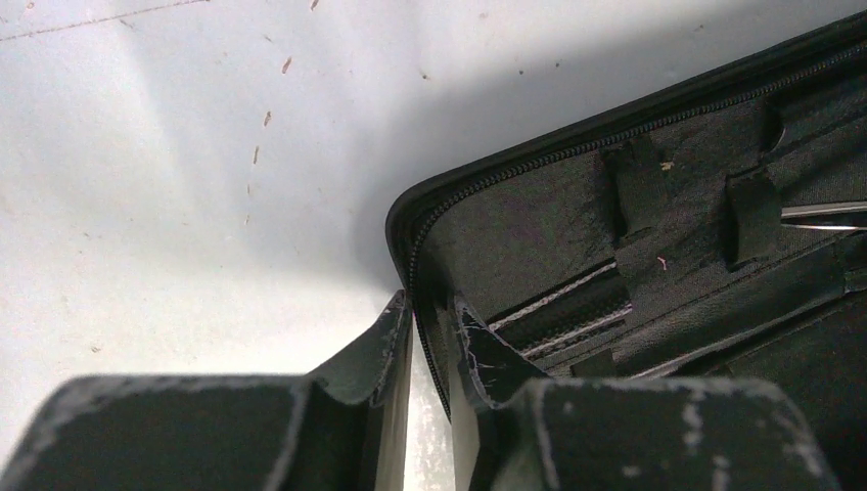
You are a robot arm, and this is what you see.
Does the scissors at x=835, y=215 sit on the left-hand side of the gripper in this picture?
Nope.
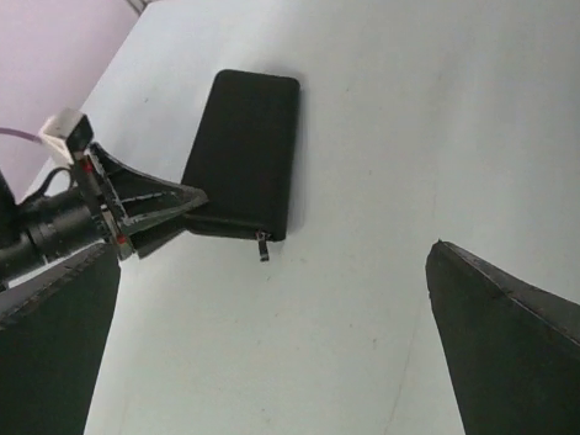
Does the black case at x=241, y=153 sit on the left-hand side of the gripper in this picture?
Yep.
